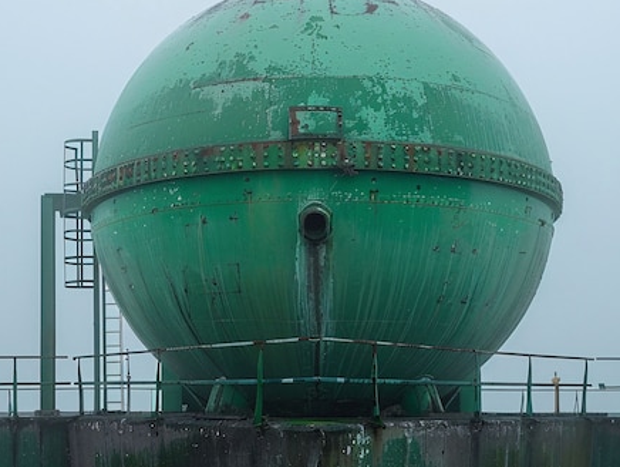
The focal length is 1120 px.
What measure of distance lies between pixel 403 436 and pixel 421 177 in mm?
2564

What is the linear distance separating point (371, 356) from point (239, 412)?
5.13ft

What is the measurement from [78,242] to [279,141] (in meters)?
8.40

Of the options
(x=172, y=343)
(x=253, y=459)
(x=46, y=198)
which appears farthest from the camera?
(x=46, y=198)

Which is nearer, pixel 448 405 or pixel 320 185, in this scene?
pixel 320 185

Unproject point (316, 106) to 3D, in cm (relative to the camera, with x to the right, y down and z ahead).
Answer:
(6, -124, 1095)

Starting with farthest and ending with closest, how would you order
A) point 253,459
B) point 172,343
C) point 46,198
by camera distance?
point 46,198 → point 172,343 → point 253,459

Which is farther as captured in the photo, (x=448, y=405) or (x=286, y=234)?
(x=448, y=405)

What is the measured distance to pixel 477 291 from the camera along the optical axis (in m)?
11.5

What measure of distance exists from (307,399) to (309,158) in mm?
2562

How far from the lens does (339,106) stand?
432 inches

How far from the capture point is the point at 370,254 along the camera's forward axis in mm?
10882

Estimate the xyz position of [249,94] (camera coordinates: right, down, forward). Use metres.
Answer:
(-0.60, -1.38, 11.18)

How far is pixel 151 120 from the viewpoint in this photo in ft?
38.9

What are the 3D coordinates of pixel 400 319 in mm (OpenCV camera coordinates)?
(906, 863, 11194)

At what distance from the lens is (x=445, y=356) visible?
11869 mm

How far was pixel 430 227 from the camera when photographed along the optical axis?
36.2ft

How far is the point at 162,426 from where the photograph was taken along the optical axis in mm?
11153

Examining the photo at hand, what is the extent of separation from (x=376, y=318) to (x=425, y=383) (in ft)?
3.08

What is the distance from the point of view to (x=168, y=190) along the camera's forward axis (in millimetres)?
11470

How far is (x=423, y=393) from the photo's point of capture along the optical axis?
39.0 ft

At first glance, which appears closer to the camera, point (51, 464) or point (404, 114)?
point (404, 114)

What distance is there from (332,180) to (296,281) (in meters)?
1.04
